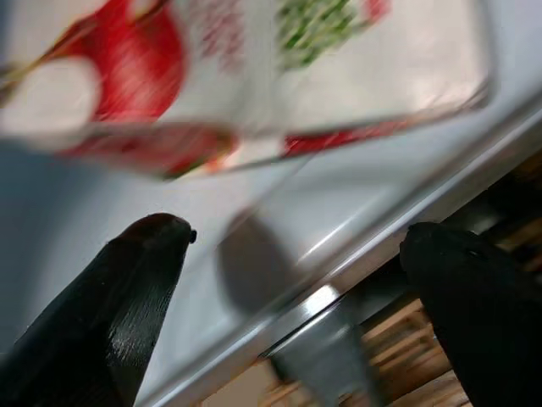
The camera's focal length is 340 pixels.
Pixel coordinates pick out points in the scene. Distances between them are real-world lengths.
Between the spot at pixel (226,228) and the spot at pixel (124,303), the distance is 6.2 centimeters.
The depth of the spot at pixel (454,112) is 8.6 centimeters.
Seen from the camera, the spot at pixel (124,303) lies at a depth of 6.4 centimeters.
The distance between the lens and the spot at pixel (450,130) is 9.7 centimeters.
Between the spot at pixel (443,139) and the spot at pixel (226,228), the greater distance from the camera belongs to the spot at pixel (226,228).
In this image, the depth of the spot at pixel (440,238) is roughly 8.3 centimeters.
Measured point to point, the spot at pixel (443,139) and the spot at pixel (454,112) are 1.3 centimeters apart.
